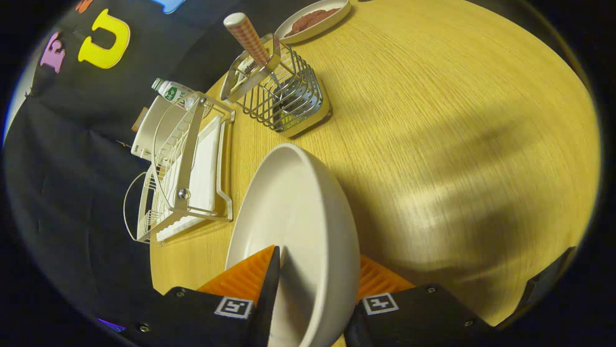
The yellow wooden table seen at [462, 140] is at a depth of 126 millimeters.
The surface at [201, 267] has a depth from the camera of 293 millimeters.
The distance from the camera to the surface at [461, 126] comes out to 129 millimeters.
In the real scene, the surface at [440, 43] and the surface at [201, 267] are separated by 525 millimeters, point to point.
The Euclidean distance from the yellow wooden table seen at [462, 140] to the surface at [162, 173] measures 728 millimeters.
In camera coordinates, the surface at [307, 109] has a depth of 214 millimeters.
The actual distance between the surface at [461, 126] and the surface at [173, 44] is close to 819 millimeters.
